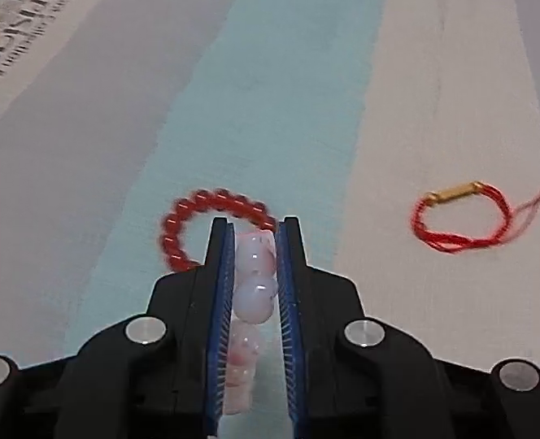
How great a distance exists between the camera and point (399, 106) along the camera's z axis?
1.239ft

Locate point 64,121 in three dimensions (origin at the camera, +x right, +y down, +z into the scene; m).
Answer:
(-0.171, -0.076, 0.386)

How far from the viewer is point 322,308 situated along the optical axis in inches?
3.72

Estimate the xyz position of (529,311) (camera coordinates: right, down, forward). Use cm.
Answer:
(15.9, 6.4, 28.1)

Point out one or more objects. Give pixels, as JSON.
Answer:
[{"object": "pale pink bead bracelet", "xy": [254, 298]}, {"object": "red cord bracelet", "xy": [463, 216]}]

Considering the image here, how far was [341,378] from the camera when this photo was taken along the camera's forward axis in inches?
3.13

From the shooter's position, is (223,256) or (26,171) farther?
(26,171)

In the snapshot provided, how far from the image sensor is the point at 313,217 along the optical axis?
0.33 metres

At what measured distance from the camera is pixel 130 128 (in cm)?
37.9

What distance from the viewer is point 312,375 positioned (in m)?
0.08

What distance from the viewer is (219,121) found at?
37.8cm

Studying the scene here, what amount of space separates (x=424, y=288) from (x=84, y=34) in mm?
391

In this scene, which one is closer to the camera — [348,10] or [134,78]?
[134,78]

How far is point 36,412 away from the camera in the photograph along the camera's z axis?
0.07 meters

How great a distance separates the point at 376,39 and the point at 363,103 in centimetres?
8.7

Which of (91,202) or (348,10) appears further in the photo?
(348,10)

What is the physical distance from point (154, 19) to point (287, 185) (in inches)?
9.53

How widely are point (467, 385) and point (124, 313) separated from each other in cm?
25.4
